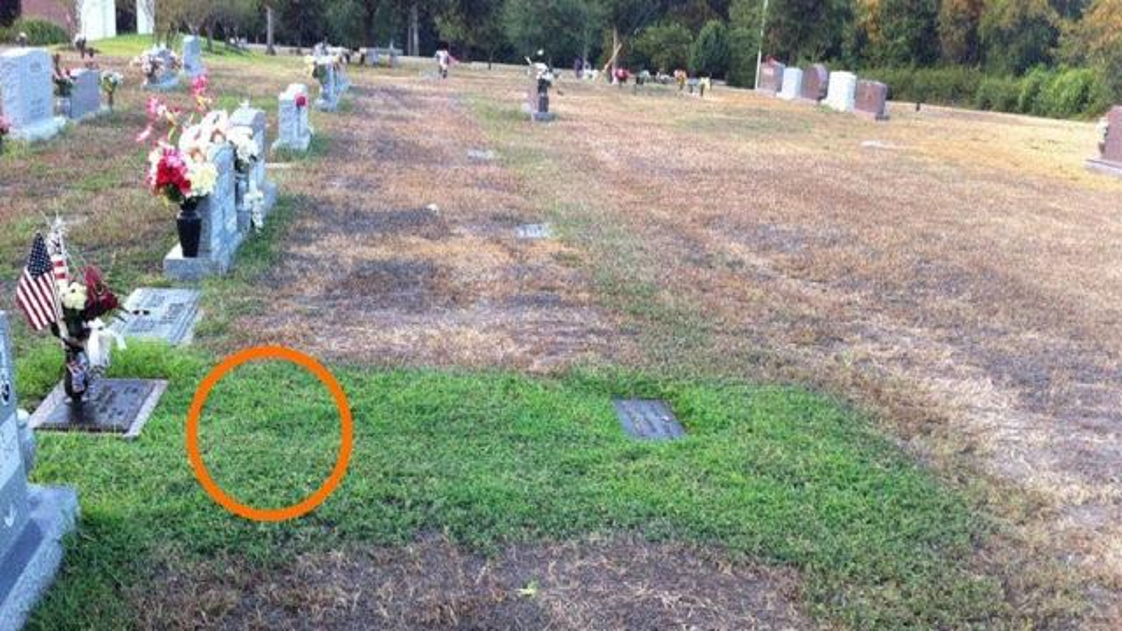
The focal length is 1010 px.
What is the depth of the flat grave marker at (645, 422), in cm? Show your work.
Opposite edges: (614, 400), (685, 432)
Physical size parallel to the image plane ≈ 42.8 cm
Size in pixels = sqrt((685 - 614)^2 + (432 - 400)^2) = 78 px
Distance = focal length * physical size / size in pixels = 1010 * 42.8 / 78 = 554.2 cm
